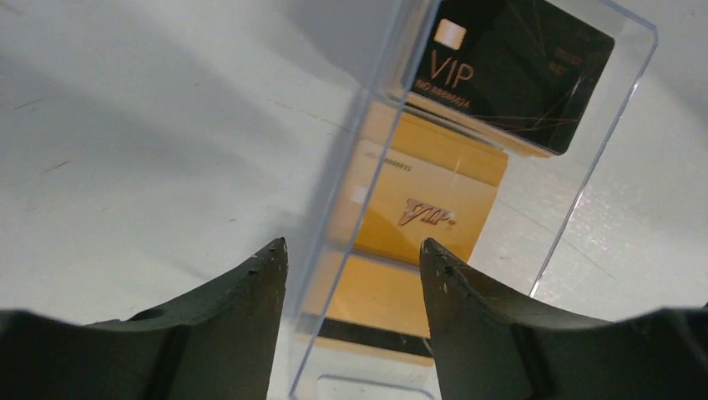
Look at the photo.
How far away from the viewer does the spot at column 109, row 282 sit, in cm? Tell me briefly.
Maybe 18.5 cm.
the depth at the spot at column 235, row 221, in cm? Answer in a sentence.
The spot at column 235, row 221 sits about 19.0 cm away.
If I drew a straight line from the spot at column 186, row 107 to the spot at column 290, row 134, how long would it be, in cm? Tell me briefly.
Just about 5.0 cm.
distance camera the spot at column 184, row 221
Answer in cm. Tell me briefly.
Close to 18.4 cm.
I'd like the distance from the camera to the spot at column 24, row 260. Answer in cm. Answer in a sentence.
The depth is 17.4 cm.
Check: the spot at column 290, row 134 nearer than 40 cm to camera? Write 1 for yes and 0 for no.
1
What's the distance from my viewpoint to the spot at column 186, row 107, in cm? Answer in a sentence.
Its depth is about 17.1 cm.
